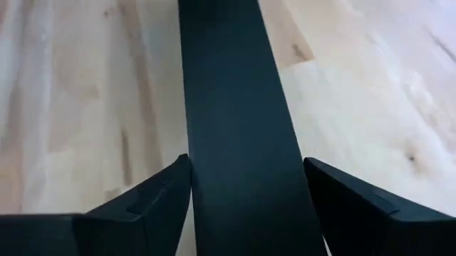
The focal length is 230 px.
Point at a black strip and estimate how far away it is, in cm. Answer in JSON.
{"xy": [255, 217], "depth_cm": 8.7}
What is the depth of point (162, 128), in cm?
16.2
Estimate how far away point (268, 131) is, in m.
0.101
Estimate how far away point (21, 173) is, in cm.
16.3
